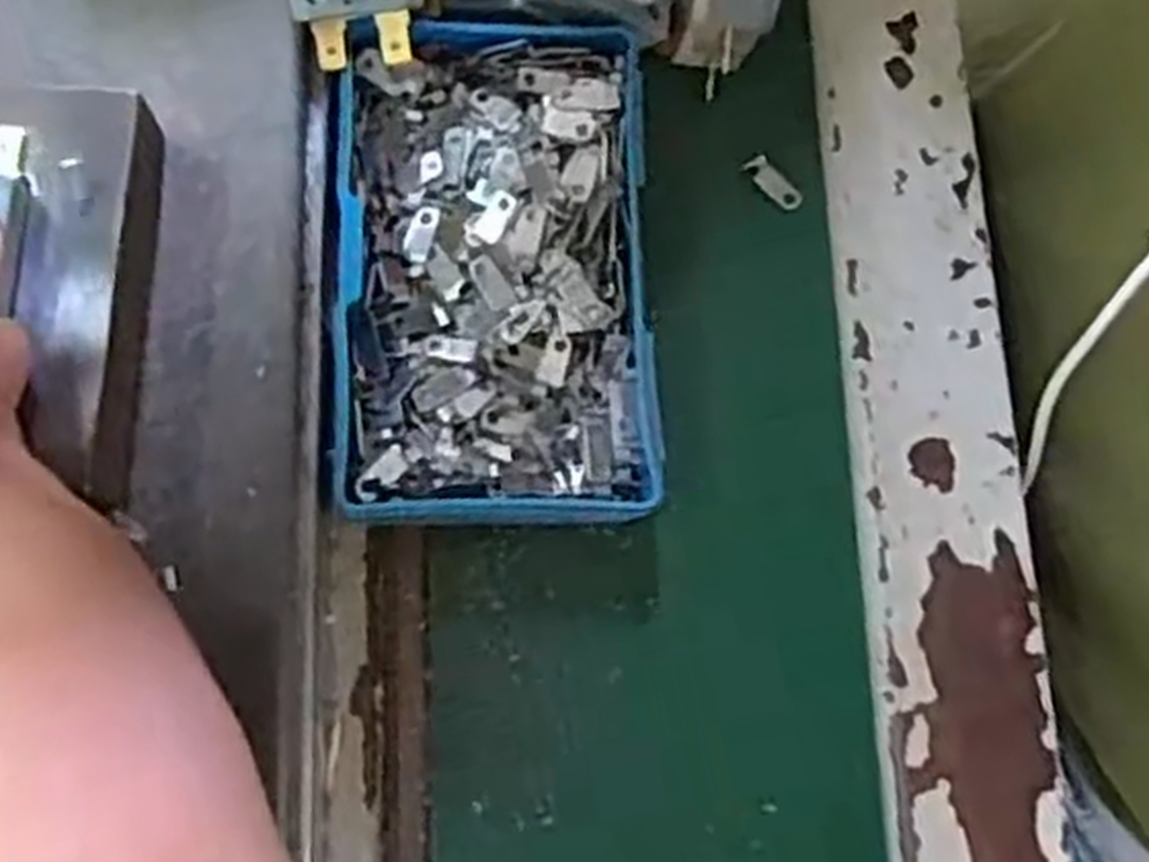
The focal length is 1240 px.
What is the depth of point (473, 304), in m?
0.278
